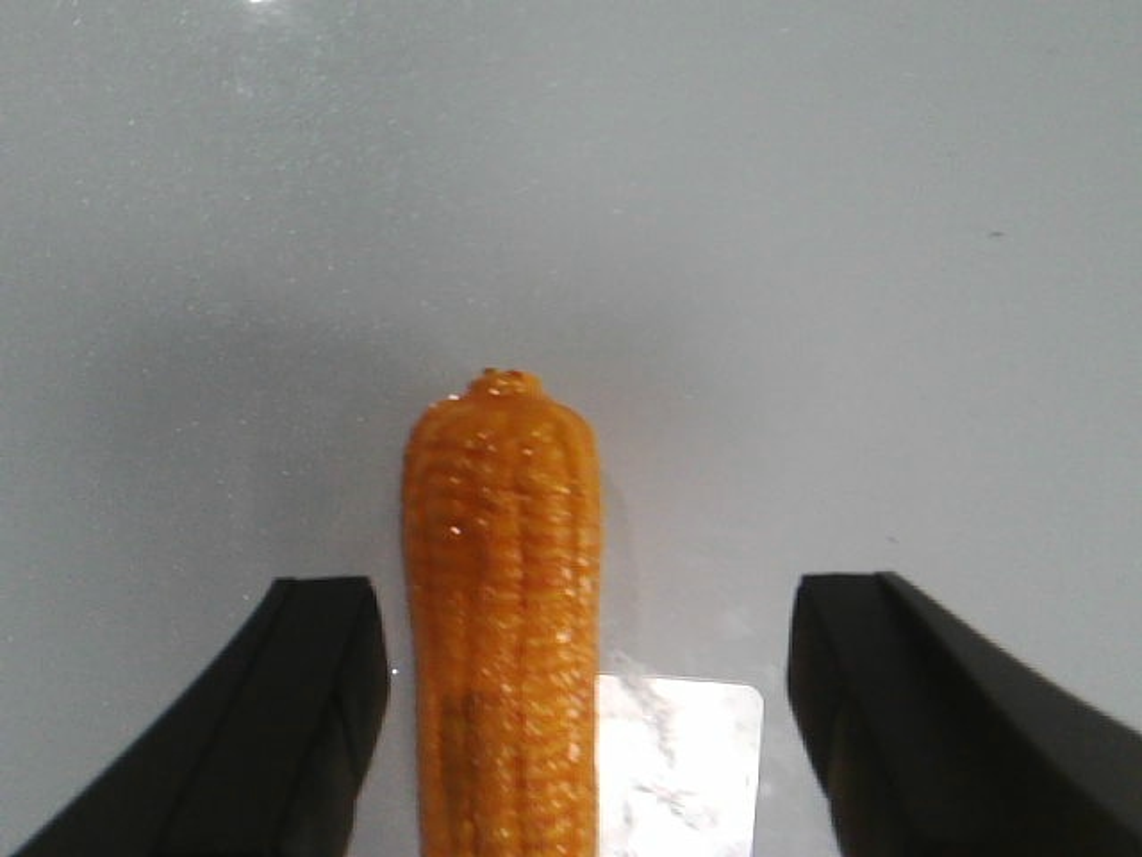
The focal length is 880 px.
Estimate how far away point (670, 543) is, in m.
0.214
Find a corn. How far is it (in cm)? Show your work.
Position in the image: (502, 463)
Edges: (411, 613), (596, 613)
Size in pixels = 596 - 411 = 185 px
Real size ≈ 3.7 cm
Distance = focal length * real size / size in pixels = 880 * 3.7 / 185 = 17.6 cm
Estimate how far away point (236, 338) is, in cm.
21.0
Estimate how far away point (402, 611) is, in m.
0.209
